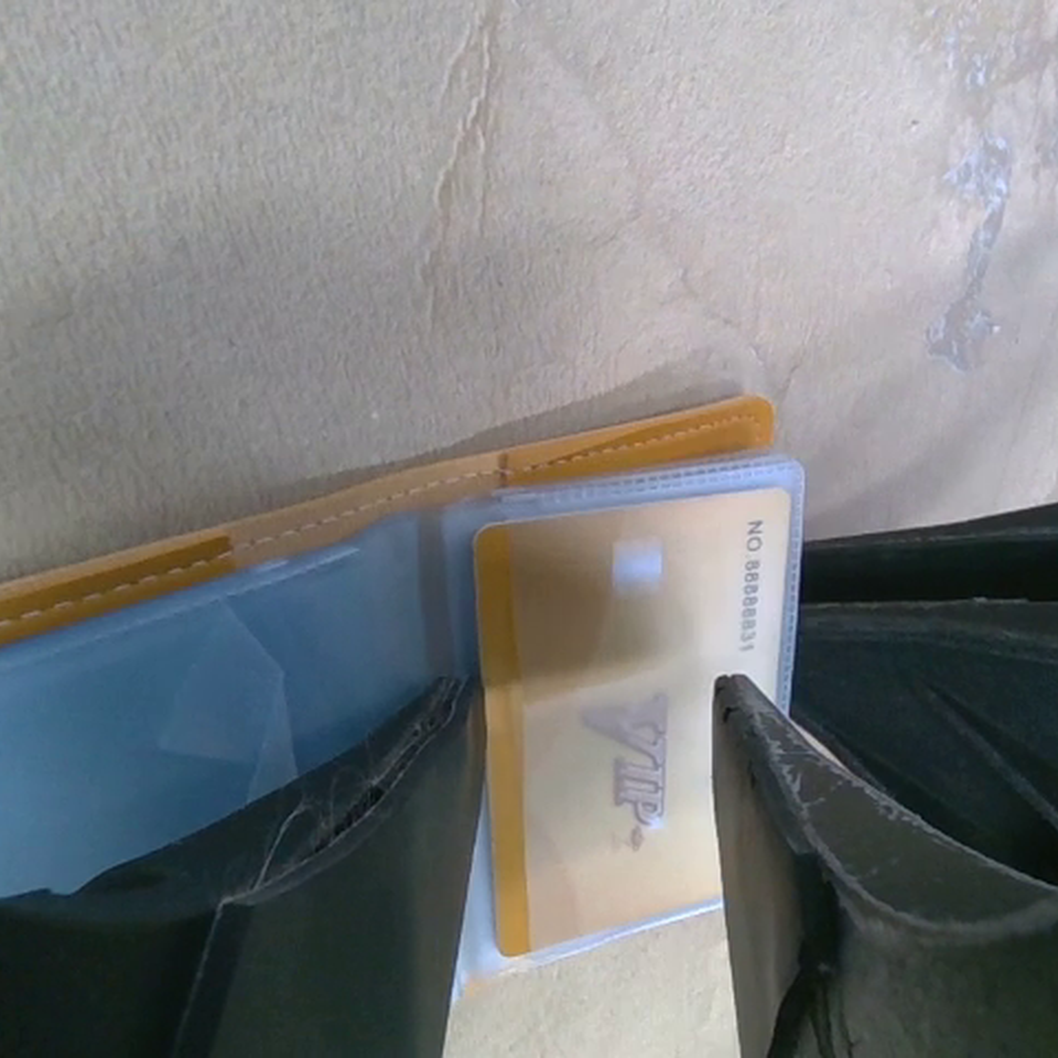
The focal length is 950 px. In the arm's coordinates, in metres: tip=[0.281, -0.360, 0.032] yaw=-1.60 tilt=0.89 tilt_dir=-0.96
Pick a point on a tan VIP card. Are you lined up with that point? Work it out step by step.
Tan VIP card: at (629, 596)
Spot straight below the gripper: (566, 681)
Offset right in the image ≈ 0.011 m
Offset up in the image ≈ 0.013 m
Image right, in the arm's axes = (cos(yaw), sin(yaw)) = (cos(-1.60), sin(-1.60)) = (-0.029, -1.000)
Image up, in the arm's axes = (-sin(yaw), cos(yaw)) = (1.000, -0.029)
Move = offset right · image right + offset up · image up = 0.011 · (-0.029, -1.000) + 0.013 · (1.000, -0.029) = (0.013, -0.011) m
Goal = tip + move = (0.281, -0.360) + (0.013, -0.011) = (0.294, -0.371) m
Length of the move = √(0.013² + (-0.011)²) = 0.017 m
Lined up (within 0.02 m)? 0.017 < 0.02, so yes
